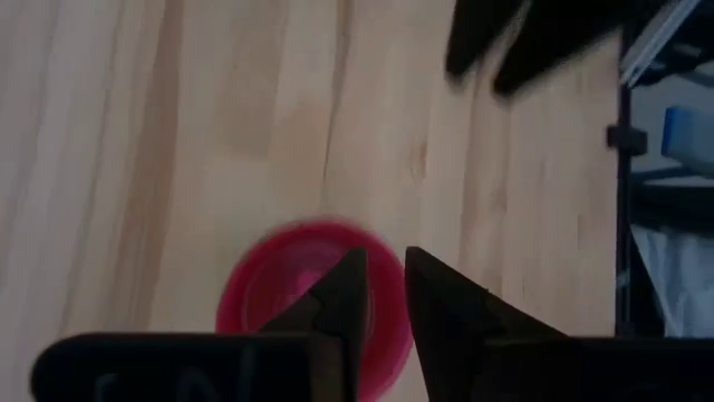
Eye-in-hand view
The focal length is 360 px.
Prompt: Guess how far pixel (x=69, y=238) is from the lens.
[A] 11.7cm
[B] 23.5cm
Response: [B] 23.5cm

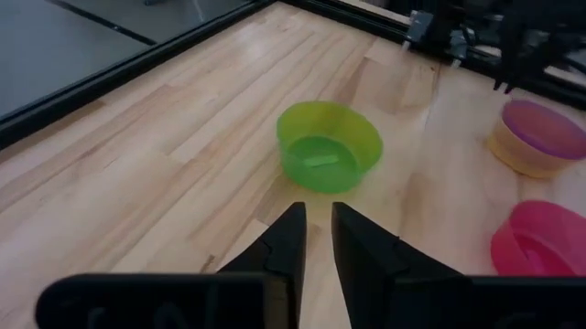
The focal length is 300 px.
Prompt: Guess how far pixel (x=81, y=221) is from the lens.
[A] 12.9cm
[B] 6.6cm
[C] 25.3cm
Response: [C] 25.3cm

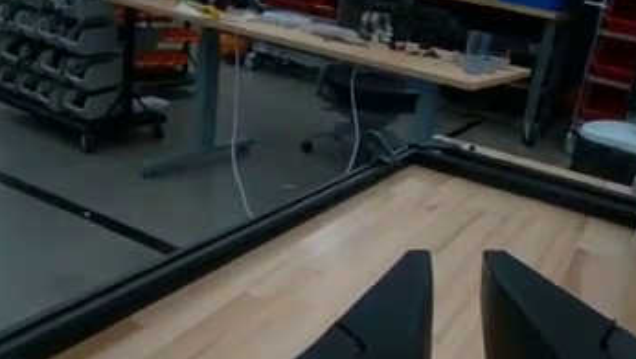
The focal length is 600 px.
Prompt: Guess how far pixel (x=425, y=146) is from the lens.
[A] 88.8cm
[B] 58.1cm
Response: [A] 88.8cm

